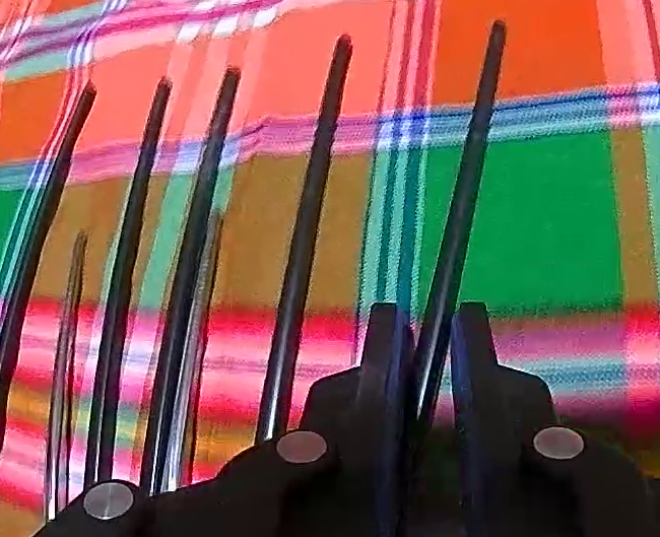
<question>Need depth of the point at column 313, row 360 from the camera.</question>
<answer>141 mm</answer>
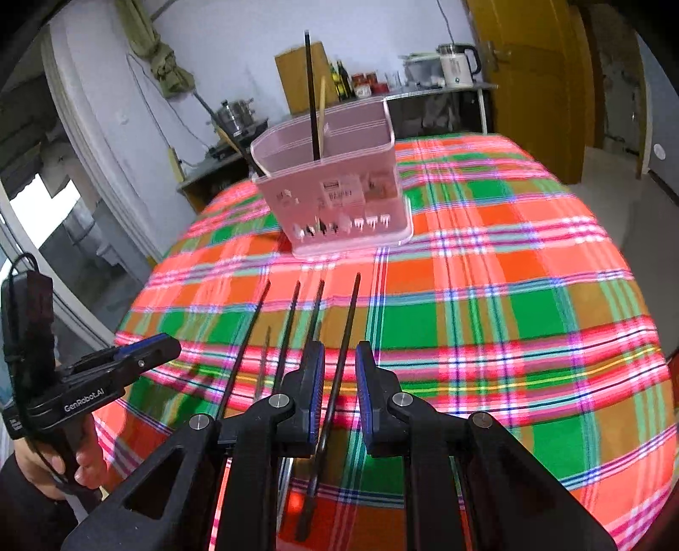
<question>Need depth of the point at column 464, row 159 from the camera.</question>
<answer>338 mm</answer>
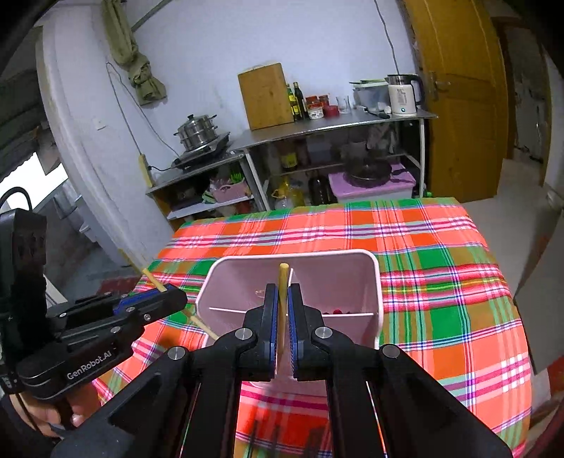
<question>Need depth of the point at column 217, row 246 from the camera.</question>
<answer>481 mm</answer>
